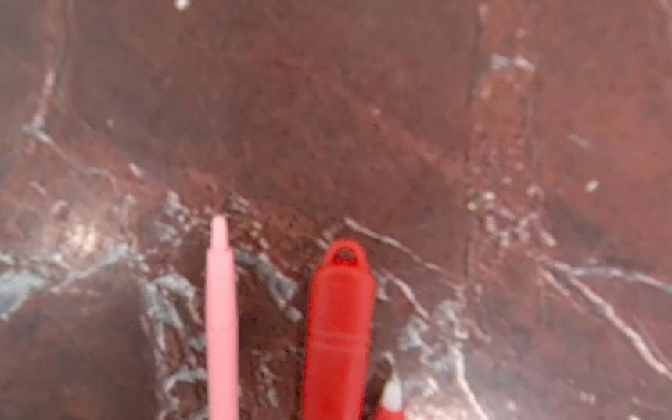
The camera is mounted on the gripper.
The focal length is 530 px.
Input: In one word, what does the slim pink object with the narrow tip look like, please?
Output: Stylus
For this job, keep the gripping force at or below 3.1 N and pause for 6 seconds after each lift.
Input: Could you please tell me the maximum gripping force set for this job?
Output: 3.1 N
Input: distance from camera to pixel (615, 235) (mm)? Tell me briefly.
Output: Maybe 85 mm.
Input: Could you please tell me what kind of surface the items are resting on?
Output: A polished, reddish-brown stone surface
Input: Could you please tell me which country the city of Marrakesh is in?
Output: Marrakesh is in Morocco.
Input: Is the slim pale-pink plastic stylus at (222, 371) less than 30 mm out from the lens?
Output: No.
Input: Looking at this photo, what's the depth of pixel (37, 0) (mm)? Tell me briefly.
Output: Around 66 mm.
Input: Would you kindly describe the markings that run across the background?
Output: Irregular whitish-grey veins
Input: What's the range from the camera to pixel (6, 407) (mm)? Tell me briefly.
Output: It's roughly 80 mm from the lens.
